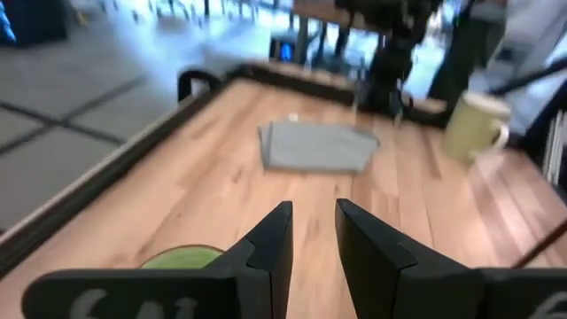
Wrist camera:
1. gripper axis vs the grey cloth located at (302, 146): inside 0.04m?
No
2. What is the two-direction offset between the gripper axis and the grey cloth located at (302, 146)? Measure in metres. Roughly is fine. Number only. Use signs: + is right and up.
[0.02, -0.10]
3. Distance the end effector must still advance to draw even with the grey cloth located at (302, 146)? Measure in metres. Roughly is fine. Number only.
0.41
